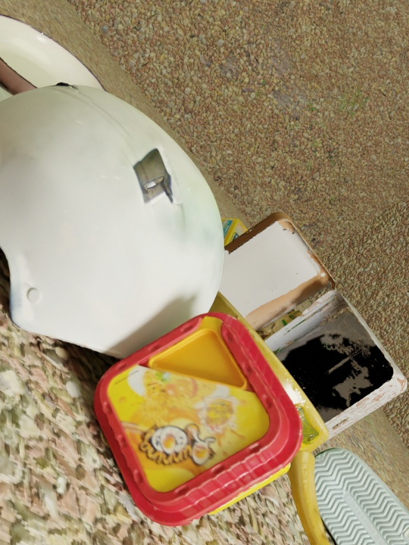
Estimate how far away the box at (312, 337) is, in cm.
82.0
